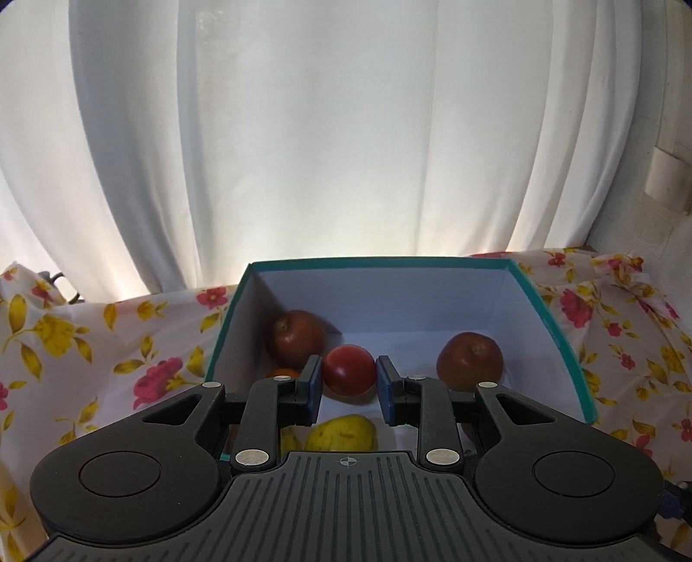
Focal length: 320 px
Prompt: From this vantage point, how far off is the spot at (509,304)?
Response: 32.9 cm.

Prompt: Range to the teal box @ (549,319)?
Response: 25.4 cm.

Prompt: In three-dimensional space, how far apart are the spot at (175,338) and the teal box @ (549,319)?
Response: 43.4 cm.

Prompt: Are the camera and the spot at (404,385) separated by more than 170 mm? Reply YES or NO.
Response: NO.

